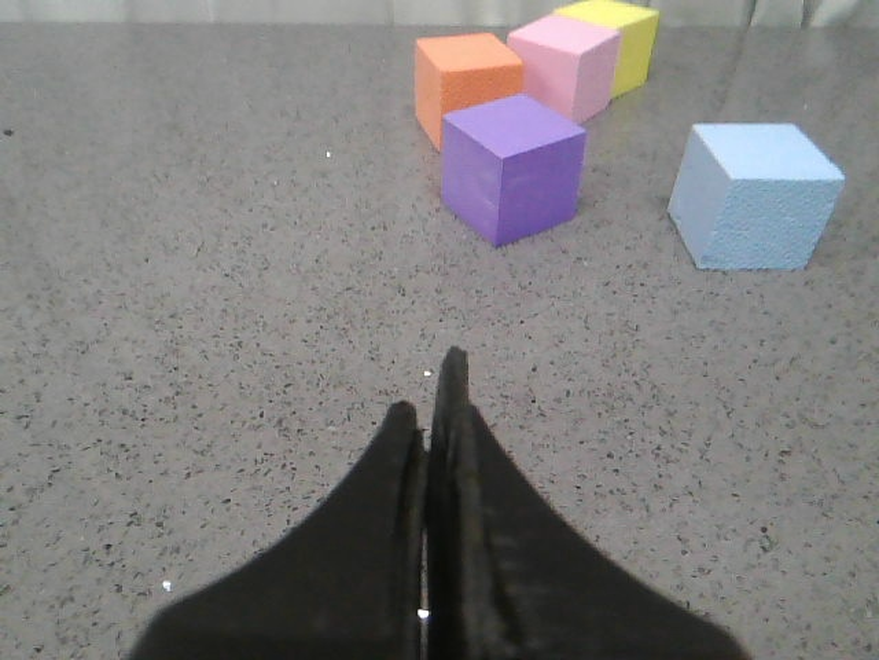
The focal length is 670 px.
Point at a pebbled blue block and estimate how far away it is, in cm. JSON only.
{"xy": [756, 197], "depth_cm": 34.4}
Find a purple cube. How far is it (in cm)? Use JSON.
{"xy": [514, 169], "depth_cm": 36.0}
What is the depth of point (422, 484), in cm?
10.9
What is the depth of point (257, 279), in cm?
36.3
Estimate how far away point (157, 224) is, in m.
0.40
